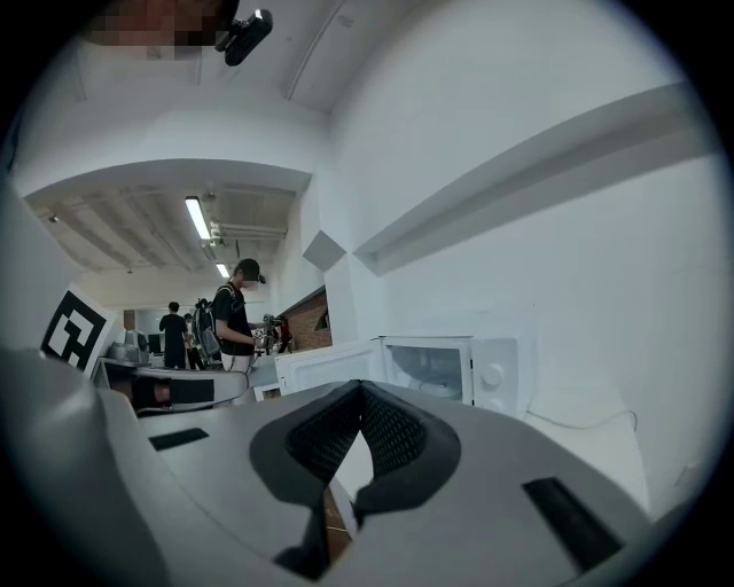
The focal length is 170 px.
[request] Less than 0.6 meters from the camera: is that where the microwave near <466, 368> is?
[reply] Yes
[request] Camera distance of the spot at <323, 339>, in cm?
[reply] About 191.4 centimeters
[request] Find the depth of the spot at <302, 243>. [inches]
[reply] About 48.8 inches
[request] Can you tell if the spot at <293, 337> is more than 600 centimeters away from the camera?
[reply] No
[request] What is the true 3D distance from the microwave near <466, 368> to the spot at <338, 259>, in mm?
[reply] About 932 millimeters
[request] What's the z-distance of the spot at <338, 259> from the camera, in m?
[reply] About 1.088 meters
